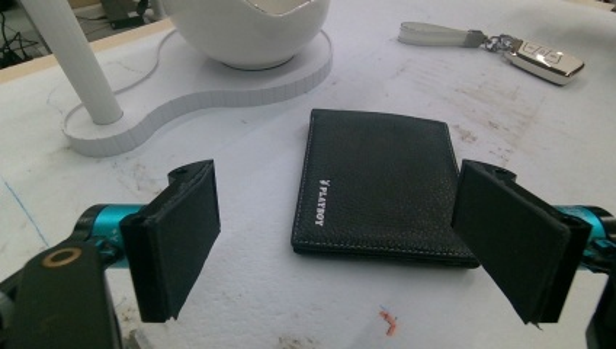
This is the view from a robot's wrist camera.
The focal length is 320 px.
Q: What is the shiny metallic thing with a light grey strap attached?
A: A key fob.
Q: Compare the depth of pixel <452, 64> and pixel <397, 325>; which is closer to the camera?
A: pixel <397, 325>
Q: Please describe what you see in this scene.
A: A black Playboy wallet lies on a scuffed white surface between two black gripper jaws. Behind it, a white bowl-like object sits on a wavy-edged pale base with an upright post. A shiny key fob with a grey strap rests at the upper right, and some dark cables are visible in the upper left corner.
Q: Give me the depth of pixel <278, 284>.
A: 16.1 cm
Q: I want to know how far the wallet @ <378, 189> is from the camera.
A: 18.9 cm
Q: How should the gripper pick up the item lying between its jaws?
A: Close gently on its opposite sides.
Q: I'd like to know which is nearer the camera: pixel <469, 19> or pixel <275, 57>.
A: pixel <275, 57>
